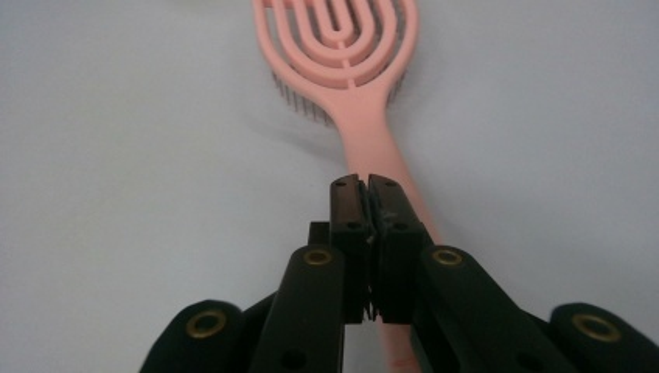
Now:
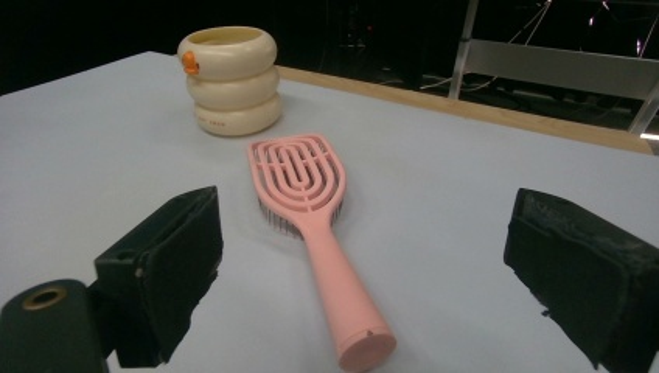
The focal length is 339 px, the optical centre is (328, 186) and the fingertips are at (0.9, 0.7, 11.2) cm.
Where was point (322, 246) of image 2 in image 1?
[368, 147]
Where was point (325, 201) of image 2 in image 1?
[379, 68]
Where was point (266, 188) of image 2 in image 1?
[280, 47]
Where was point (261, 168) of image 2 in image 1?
[271, 6]
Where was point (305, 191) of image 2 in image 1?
[345, 50]
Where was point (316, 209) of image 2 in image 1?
[362, 83]
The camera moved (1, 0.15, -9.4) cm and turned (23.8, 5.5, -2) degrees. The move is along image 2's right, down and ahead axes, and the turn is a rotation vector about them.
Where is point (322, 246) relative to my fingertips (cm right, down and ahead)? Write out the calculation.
Same point in image 1: (368, 147)
Lens distortion: small
Without the rotation = (368, 147) rotated by (-23.8, -5.5, 2) degrees = (335, 292)
Disparity in y = 292 - 246 = 46 px
Pixels from centre = 292 - 186 = 106 px
Depth = (focal length * move down - pixels from centre * move ahead) / disparity = (339 * 0.15 - 106 * (-9.4)) / 46 = (50.85 - (-996.4)) / 46 = 1047.25 / 46 = 22.8 cm
Right of the camera = (x - centre x) * depth / focal length = (322 - 328) * 22.8 / 339 = -0.4 cm
Down from the camera = (y - centre y) * depth / focal length = (246 - 186) * 22.8 / 339 = 4.0 cm
Offset = (right, down, depth) - fingertips = (-0.4, 4.0, 22.8) - (0.9, 0.7, 11.2) = (-1.3, 3.3, 11.6) cm
Would the fingertips close on that exact spot? no
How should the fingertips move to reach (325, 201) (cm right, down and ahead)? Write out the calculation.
Same point in image 1: (379, 68)
Lens distortion: small
Without the rotation = (379, 68) rotated by (-23.8, -5.5, 2) degrees = (345, 215)
Disparity in x = 345 - 325 = 20 px
Pixels from centre = 345 - 328 = 17 px
Depth = (focal length * move right - pixels from centre * move ahead) / disparity = (339 * 1 - 17 * (-9.4)) / 20 = (339 - (-159.8)) / 20 = 498.8 / 20 = 24.9 cm
Right of the camera = (x - centre x) * depth / focal length = (325 - 328) * 24.9 / 339 = -0.2 cm
Down from the camera = (y - centre y) * depth / focal length = (201 - 186) * 24.9 / 339 = 1.1 cm
Offset = (right, down, depth) - fingertips = (-0.2, 1.1, 24.9) - (0.9, 0.7, 11.2) = (-1.1, 0.4, 13.7) cm
Would the fingertips close on that exact spot? no
